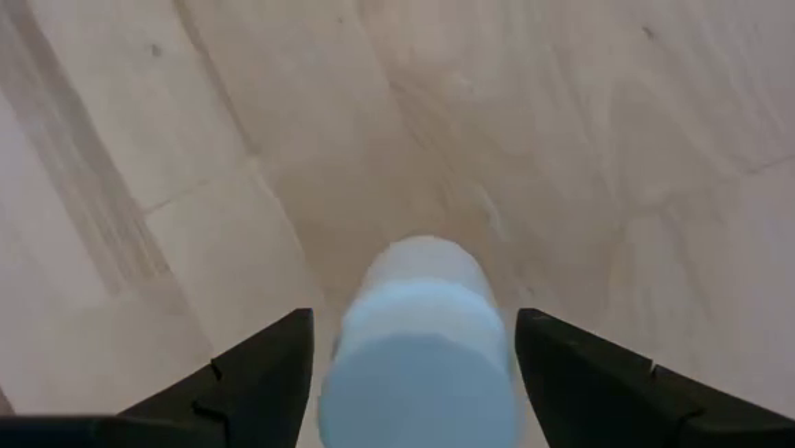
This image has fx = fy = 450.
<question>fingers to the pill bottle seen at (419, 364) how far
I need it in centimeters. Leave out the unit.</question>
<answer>2.2</answer>
